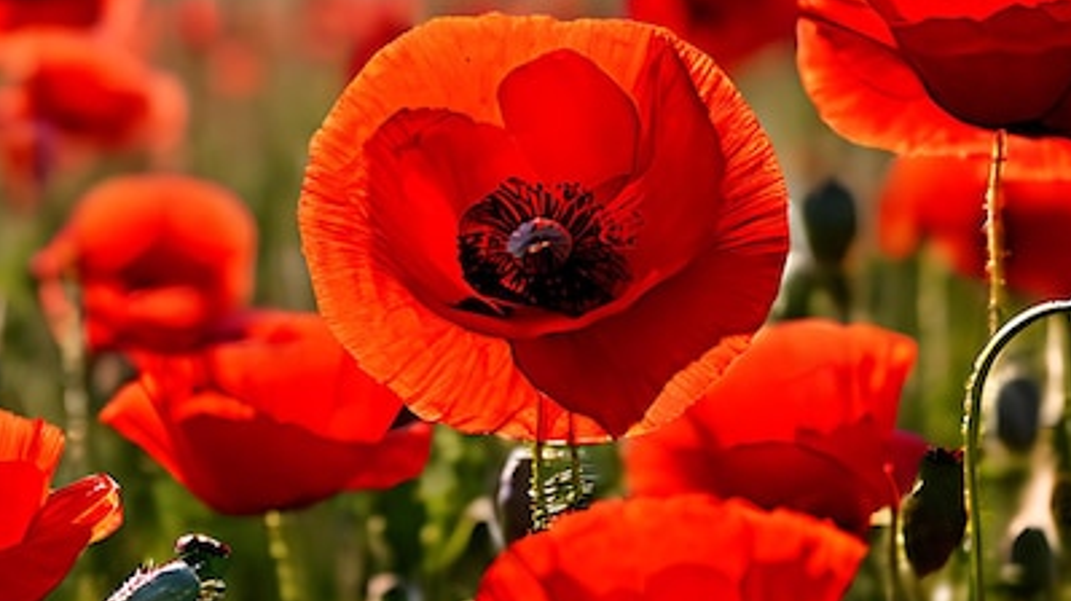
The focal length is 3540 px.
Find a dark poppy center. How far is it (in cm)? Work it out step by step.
Location: (543, 250)
Endpoints: (457, 237), (624, 261)
Apparent span = sqrt((624 - 457)**2 + (261 - 237)**2) = 169 px
True span ~ 2.4 cm
Depth = focal length * true span / apparent span = 3540 * 2.4 / 169 = 50.3 cm
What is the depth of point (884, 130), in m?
0.548
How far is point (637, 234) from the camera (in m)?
0.509
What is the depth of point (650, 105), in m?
0.499
